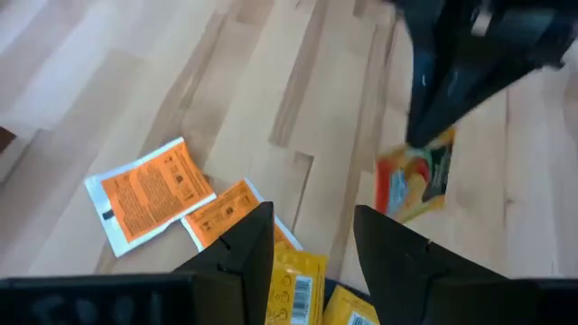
Estimate depth: pixel (x=329, y=220). In inches, please. No need to be exact. Answer: 9 inches
Say how far pixel (x=562, y=145) is from pixel (x=167, y=33). In inches, please. No need to be exact. Answer: 16 inches
Which would the camera see as farther away: pixel (x=167, y=33) or pixel (x=19, y=171)? Answer: pixel (x=167, y=33)
What is the distance between pixel (x=19, y=171) and pixel (x=301, y=122), measured point to point (inches)? No need to be exact. Answer: 9 inches
Which object lies further away from the lens, pixel (x=331, y=219) or pixel (x=540, y=137)? Answer: pixel (x=540, y=137)
Depth to pixel (x=562, y=145), please. In inches, please. No need to be exact. Answer: 11 inches
